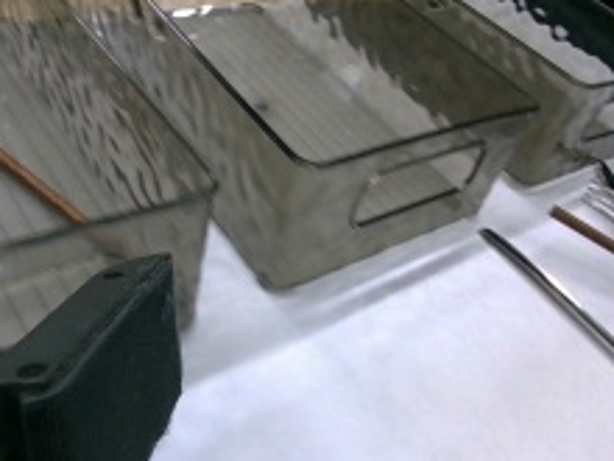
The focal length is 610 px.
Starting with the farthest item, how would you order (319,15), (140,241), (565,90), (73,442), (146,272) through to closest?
(319,15), (565,90), (140,241), (146,272), (73,442)

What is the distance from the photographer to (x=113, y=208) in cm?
29.1

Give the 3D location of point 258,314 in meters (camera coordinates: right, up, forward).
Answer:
(-0.021, -0.037, 0.267)

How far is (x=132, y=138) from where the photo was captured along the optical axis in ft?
0.835

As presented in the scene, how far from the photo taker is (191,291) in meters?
0.238

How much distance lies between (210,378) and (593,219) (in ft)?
0.879

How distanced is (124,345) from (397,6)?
0.333 meters

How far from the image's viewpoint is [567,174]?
40.7 cm

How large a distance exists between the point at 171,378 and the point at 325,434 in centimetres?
14.7

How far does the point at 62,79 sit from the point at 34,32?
0.036 metres

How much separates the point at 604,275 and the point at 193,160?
0.818 ft

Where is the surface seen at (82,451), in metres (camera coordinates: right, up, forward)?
(-0.025, -0.025, 0.070)

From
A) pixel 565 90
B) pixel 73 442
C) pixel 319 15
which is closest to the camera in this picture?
pixel 73 442

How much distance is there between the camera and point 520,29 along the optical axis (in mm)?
511

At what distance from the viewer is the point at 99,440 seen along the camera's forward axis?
0.074 metres

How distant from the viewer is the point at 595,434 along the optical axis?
0.837 ft

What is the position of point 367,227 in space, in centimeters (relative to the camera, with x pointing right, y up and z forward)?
(2.8, 0.1, 28.0)

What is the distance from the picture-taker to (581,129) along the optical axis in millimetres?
361

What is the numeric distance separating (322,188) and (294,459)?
0.337 feet

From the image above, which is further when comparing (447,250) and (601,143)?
(601,143)

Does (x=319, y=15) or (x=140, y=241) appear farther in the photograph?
(x=319, y=15)

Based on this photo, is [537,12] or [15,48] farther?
[537,12]

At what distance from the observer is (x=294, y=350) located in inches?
10.11
